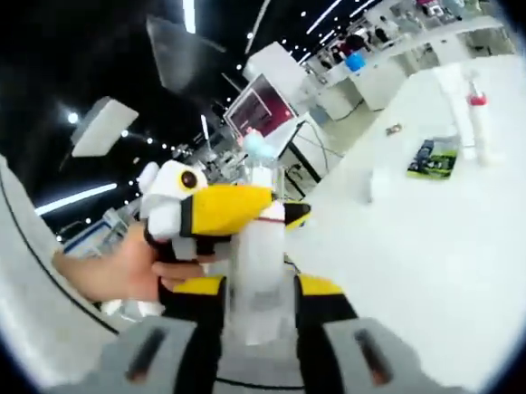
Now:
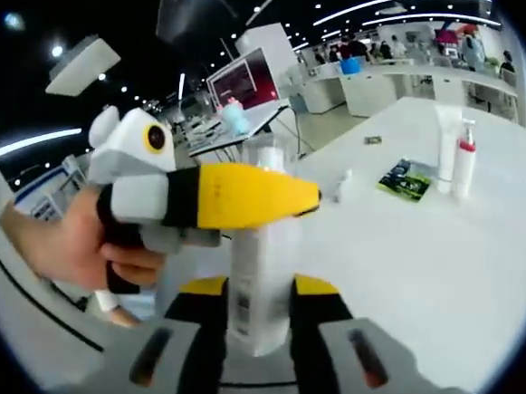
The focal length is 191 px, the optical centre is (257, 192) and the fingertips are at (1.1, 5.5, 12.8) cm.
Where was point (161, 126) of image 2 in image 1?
[191, 169]
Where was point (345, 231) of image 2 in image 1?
[382, 227]
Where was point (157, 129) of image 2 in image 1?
[188, 172]
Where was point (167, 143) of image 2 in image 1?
[199, 182]
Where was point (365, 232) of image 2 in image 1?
[402, 223]
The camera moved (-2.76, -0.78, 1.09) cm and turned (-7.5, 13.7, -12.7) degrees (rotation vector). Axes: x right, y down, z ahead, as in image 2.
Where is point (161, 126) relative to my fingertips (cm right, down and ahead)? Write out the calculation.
Same point in image 1: (191, 169)
Lens distortion: too large to triangulate
Estimated depth ≈ 14.5 cm
Right of the camera ≈ -8.4 cm
Down from the camera ≈ -5.8 cm
Offset = (right, down, depth) - fingertips = (-8.4, -5.8, 14.5) - (1.1, 5.5, 12.8) = (-9.5, -11.3, 1.7) cm
Between the fingers? no
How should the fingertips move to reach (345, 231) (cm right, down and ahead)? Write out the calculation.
Same point in image 1: (382, 227)
Lens distortion: too large to triangulate
Estimated depth ≈ 33.0 cm
Right of the camera ≈ 16.7 cm
Down from the camera ≈ 7.5 cm
Offset = (right, down, depth) - fingertips = (16.7, 7.5, 33.0) - (1.1, 5.5, 12.8) = (15.6, 2.0, 20.2) cm
Between the fingers? no
